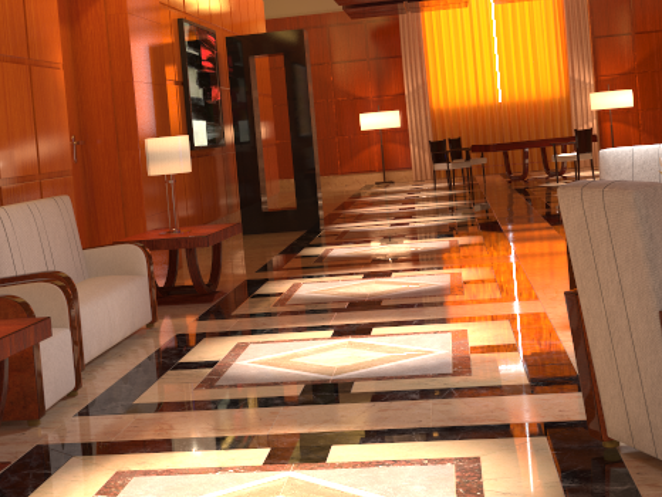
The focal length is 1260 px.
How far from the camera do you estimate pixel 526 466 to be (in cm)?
445

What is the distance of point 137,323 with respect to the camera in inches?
309

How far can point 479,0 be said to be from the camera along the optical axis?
2651 cm

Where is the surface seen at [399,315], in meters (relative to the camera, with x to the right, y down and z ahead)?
(0.43, 0.42, 8.09)

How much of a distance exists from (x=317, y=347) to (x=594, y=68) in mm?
20581

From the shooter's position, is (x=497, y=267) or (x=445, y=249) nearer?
(x=497, y=267)

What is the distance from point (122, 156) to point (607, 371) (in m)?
7.12

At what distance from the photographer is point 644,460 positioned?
4.43 meters

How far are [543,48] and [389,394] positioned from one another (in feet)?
71.0

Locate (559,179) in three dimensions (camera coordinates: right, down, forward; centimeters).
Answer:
(400, -123, 2266)

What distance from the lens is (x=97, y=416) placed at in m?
5.73

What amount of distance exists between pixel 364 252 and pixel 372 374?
20.2ft

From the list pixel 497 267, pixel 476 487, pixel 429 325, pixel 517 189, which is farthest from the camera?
pixel 517 189

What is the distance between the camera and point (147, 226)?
10.9 metres

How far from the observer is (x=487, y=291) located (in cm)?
890

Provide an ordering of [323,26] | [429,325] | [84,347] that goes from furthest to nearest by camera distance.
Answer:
[323,26], [429,325], [84,347]

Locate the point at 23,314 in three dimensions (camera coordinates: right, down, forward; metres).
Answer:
(-1.36, 0.29, 5.50)

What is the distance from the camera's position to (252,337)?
7.68 meters

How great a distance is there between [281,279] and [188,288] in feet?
4.00

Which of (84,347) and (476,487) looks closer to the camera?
(476,487)

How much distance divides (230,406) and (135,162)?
216 inches

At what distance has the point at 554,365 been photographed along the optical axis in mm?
6159

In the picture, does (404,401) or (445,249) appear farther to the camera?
(445,249)
